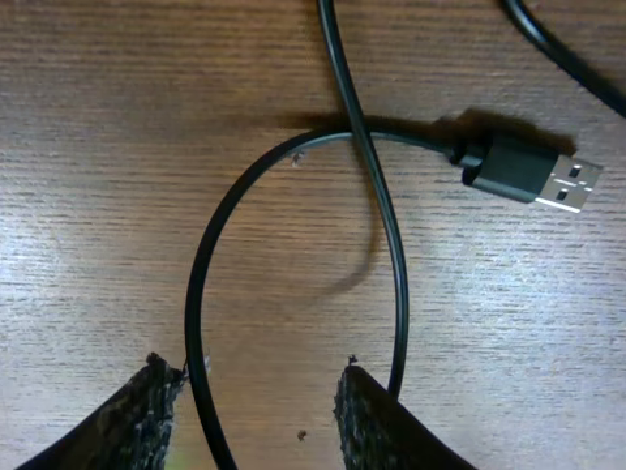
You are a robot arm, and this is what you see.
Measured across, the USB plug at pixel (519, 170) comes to 14mm.
